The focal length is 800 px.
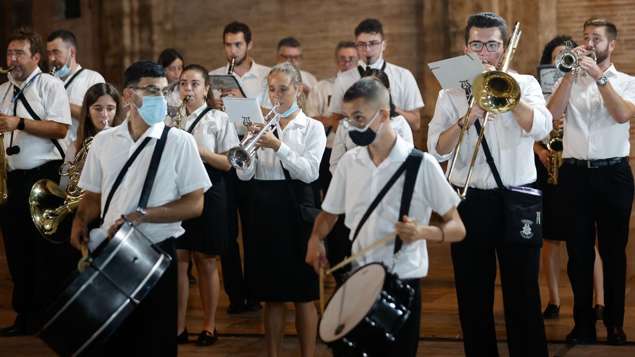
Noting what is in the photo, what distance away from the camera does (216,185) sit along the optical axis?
5.63 metres

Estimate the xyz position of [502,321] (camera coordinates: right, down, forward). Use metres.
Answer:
(1.33, 1.03, 5.79)

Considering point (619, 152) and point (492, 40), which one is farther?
point (619, 152)

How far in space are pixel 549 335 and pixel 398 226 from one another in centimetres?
266

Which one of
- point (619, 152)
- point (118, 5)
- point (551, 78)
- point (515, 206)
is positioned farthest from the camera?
point (118, 5)

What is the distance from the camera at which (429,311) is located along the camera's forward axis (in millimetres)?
6129

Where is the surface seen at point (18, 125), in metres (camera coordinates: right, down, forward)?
(-2.17, -0.38, 5.82)

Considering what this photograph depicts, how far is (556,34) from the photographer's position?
31.1ft

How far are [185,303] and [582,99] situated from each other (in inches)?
118

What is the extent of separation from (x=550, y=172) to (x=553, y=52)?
1.14 meters

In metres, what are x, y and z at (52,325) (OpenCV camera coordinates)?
(-1.10, 0.61, 3.35)

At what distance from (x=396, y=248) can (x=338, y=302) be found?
337 mm

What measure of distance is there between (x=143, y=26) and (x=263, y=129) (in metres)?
7.25

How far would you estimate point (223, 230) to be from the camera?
560cm

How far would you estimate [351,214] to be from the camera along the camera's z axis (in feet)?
11.5

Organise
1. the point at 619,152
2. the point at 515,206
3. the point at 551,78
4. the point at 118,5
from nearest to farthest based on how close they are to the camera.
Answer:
the point at 515,206 < the point at 619,152 < the point at 551,78 < the point at 118,5

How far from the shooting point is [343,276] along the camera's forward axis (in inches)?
136

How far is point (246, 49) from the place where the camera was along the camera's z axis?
24.1 ft

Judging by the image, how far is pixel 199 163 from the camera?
149 inches

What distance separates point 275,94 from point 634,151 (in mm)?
6045

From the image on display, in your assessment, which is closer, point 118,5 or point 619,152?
point 619,152

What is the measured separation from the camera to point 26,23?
12.4m

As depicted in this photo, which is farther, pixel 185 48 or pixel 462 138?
pixel 185 48
